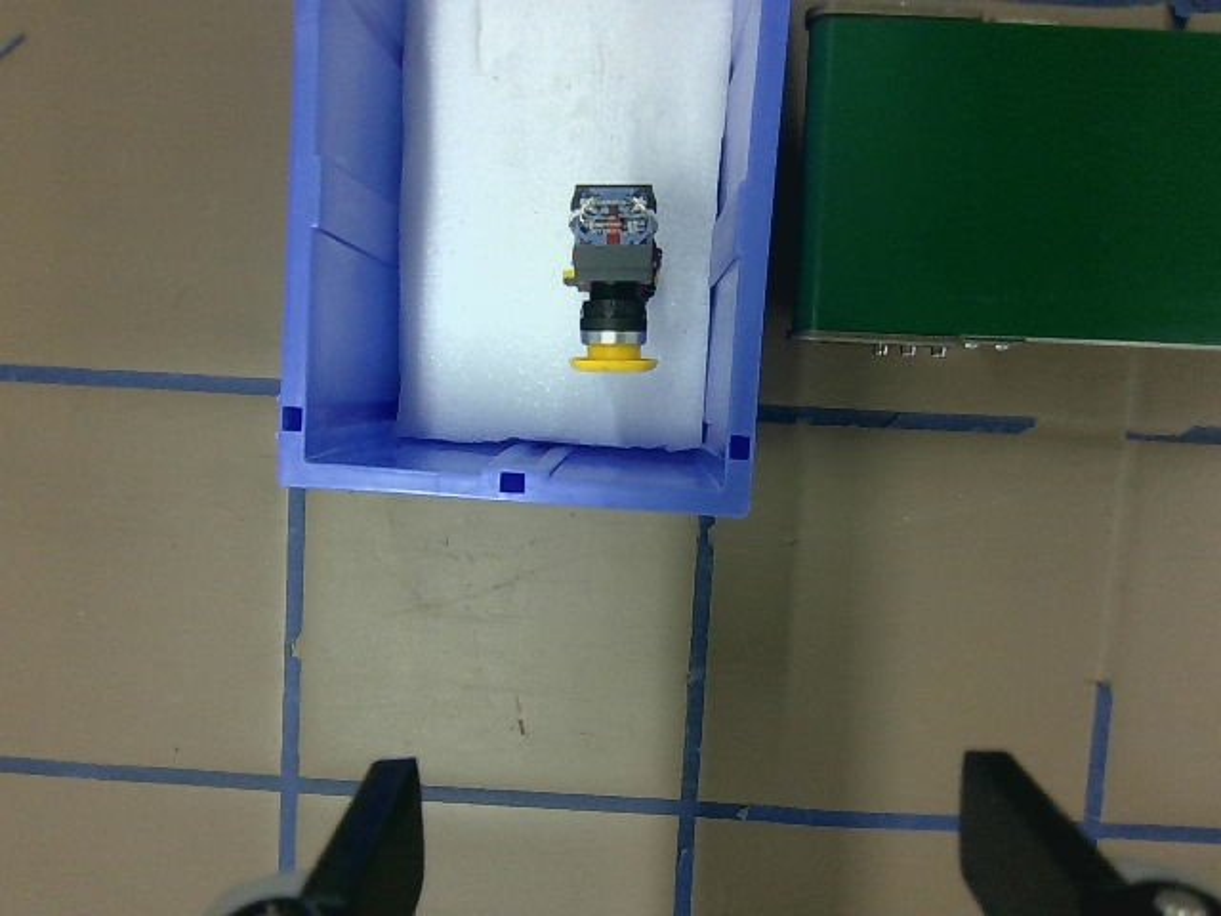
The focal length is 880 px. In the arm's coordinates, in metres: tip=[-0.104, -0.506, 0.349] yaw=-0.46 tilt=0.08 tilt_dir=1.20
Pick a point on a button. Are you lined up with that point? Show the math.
Button: pixel (615, 289)
Going straight down, the gripper lands at: (647, 537)
Gap right in the picture ≈ -0.014 m
Gap up in the picture ≈ 0.123 m
Picture right, in the arm's axes = (cos(yaw), sin(yaw)) = (cos(-0.46), sin(-0.46)) = (0.896, -0.444)
Picture up, in the arm's axes = (-sin(yaw), cos(yaw)) = (0.444, 0.896)
Move = gap right × picture right + gap up × picture up = -0.014 × (0.896, -0.444) + 0.123 × (0.444, 0.896) = (0.042, 0.116) m
Target = tip + move = (-0.104, -0.506) + (0.042, 0.116) = (-0.062, -0.390) m
Distance to move = √(0.042² + 0.116²) = 0.123 m
Lined up (within 0.02 m)? 0.123 ≥ 0.02, so no
